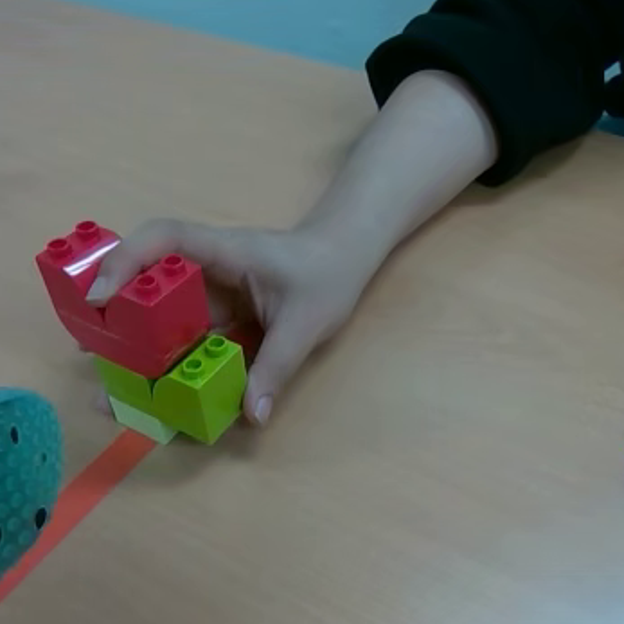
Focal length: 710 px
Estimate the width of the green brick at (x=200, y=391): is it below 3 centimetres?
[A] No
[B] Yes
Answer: [A]
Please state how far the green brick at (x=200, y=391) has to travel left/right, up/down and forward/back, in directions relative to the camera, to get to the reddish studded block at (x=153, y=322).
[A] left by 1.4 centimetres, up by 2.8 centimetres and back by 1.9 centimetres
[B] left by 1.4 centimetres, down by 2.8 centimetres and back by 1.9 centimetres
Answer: [A]
